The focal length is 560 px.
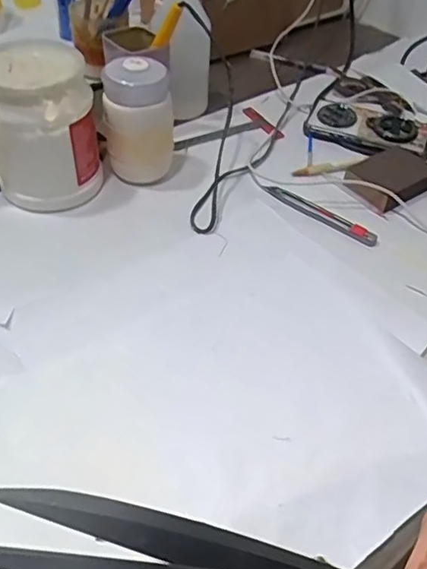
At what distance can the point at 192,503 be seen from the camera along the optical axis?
40.2 cm

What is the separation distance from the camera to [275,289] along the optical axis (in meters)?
0.556

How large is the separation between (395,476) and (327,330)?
14.5 cm

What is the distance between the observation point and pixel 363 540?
383mm

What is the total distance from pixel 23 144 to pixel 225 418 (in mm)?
350

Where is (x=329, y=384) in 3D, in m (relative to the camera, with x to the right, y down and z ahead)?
(0.100, 0.086, 0.478)

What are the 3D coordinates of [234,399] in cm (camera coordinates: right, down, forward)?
(1.8, 9.8, 47.5)

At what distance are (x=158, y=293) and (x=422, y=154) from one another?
44.0 centimetres

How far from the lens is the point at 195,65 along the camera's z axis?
0.751 m

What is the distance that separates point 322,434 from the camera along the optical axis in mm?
446

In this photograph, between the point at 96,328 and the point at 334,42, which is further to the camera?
the point at 334,42

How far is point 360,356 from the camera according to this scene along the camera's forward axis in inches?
19.33

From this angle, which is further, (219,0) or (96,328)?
(219,0)

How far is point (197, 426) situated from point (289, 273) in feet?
0.652

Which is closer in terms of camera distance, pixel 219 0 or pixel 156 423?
pixel 156 423

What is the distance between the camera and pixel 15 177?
624 mm

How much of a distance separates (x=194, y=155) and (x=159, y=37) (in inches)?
5.90

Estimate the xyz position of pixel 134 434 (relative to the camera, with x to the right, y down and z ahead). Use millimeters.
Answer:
(-61, 118, 440)

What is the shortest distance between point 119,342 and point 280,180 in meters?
0.315

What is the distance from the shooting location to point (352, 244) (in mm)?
623

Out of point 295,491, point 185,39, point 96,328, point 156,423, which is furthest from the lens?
point 185,39

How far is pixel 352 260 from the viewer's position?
23.63 inches

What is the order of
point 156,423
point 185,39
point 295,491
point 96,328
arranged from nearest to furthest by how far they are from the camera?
1. point 295,491
2. point 156,423
3. point 96,328
4. point 185,39
